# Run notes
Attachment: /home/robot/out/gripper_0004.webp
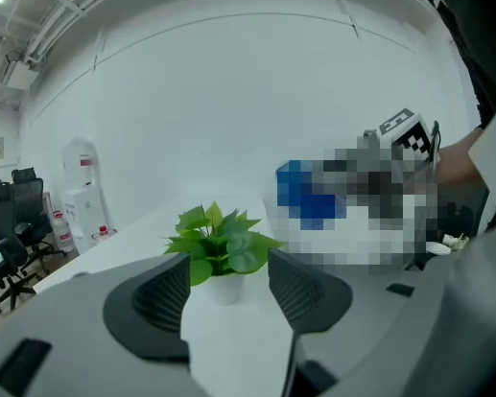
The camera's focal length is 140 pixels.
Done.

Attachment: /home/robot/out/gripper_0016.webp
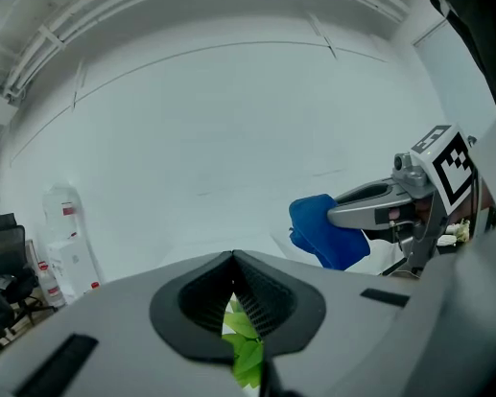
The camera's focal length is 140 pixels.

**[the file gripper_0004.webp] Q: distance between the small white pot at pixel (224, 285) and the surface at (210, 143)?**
81.5 cm

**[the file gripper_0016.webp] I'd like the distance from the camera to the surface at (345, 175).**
90.1 cm

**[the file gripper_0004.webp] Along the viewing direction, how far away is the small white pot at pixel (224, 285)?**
25.1 cm

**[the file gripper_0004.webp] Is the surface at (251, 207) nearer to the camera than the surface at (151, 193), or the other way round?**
the surface at (251, 207)

